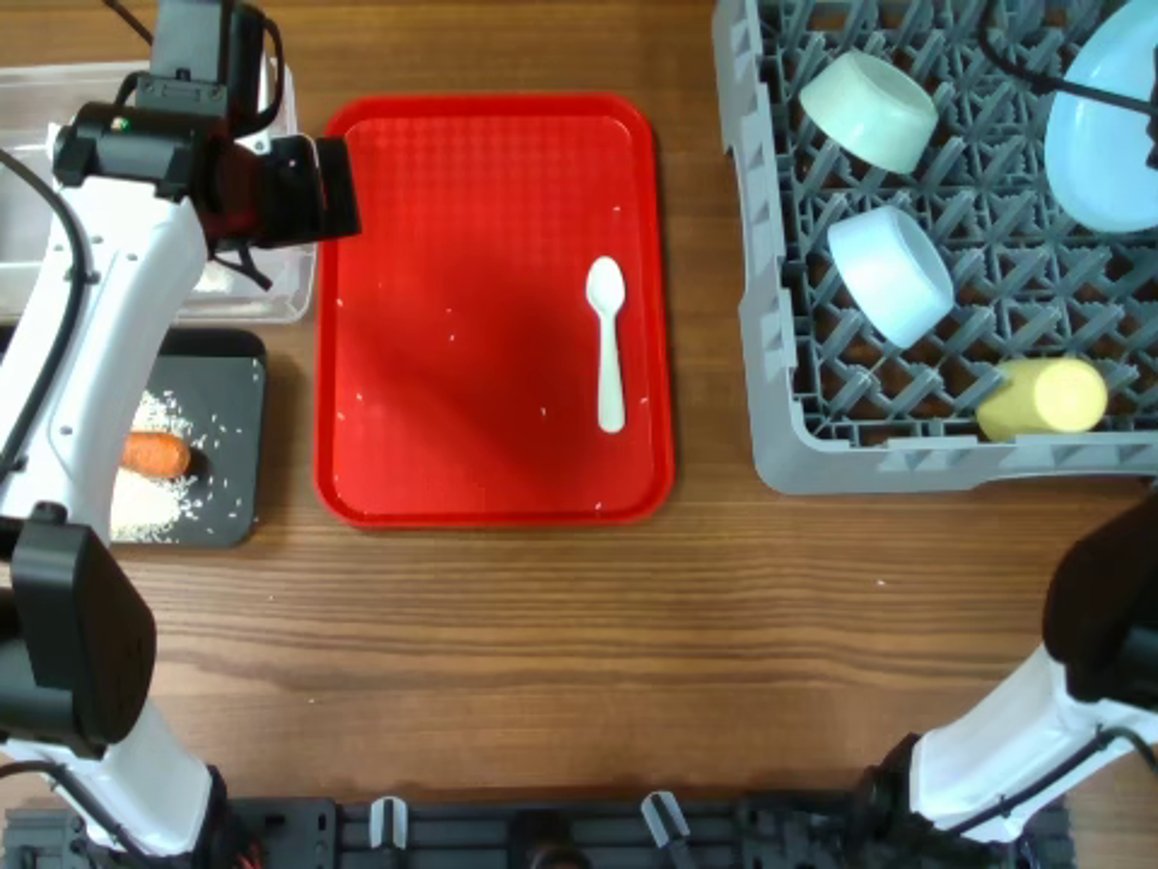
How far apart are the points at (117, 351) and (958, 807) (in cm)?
53.2
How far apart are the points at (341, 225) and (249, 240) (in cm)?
6.1
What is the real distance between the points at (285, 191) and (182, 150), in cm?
18.6
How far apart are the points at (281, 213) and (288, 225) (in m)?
0.009
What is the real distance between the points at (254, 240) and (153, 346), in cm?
21.5
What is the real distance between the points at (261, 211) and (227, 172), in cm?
11.8
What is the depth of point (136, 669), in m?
0.50
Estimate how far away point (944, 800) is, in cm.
64.7
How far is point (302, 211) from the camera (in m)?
0.72
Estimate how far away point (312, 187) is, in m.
0.72
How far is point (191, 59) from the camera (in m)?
0.59
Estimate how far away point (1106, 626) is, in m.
0.47
